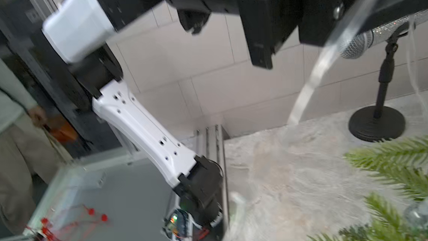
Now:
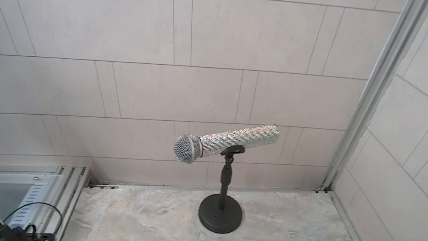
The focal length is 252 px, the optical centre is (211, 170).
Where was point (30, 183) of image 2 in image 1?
hidden
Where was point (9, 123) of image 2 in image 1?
[154, 99]
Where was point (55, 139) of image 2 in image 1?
[190, 103]
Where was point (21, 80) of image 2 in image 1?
[160, 52]
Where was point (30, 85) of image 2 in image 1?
[167, 54]
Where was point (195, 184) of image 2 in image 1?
[327, 112]
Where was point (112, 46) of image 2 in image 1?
out of view
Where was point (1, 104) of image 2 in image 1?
[146, 82]
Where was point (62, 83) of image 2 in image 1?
[193, 42]
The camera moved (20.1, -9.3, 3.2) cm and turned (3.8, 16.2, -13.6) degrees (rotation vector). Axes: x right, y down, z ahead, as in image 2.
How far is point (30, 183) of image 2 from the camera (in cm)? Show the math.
Match in image 1: hidden, so can't triangulate
Depth by eye ≈ 71.3 cm
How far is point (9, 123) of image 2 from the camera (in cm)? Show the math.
Match in image 1: (154, 99)
Lens distortion: small, but non-square pixels can throw off triangulation
Depth by eye ≈ 66.5 cm
